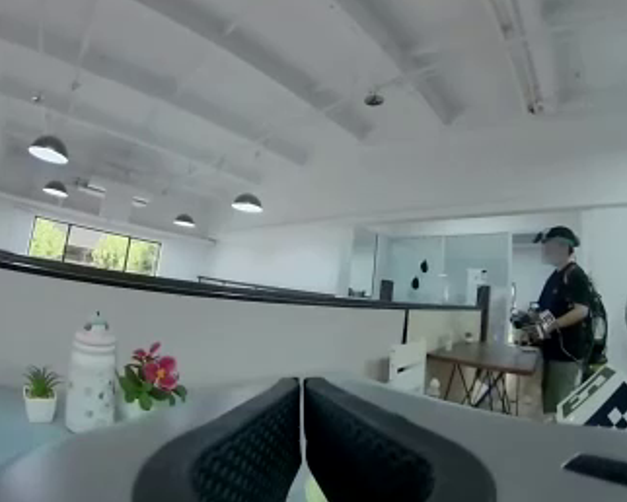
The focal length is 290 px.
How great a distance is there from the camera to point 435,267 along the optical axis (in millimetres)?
5428

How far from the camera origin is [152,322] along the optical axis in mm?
600

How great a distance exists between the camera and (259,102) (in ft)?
13.378

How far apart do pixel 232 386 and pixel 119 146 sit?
19.035ft

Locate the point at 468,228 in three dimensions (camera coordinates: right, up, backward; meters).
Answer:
(2.734, 0.377, -4.891)

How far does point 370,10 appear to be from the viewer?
2.323m

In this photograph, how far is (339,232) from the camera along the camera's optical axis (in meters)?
5.081

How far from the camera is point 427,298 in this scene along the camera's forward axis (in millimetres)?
5400

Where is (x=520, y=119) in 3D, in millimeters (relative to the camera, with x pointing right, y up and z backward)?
(2653, 1631, -3129)

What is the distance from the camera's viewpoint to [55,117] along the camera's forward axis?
371.4 cm

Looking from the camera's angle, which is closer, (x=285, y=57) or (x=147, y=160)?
(x=285, y=57)

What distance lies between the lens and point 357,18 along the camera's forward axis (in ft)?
7.374

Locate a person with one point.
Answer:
[563,318]

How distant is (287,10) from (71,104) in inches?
148.18

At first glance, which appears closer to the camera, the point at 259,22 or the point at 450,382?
the point at 450,382

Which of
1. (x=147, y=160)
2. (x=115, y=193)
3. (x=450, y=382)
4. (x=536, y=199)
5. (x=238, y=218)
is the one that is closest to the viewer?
(x=450, y=382)

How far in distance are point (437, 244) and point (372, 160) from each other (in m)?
2.099

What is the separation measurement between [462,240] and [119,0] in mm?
6175
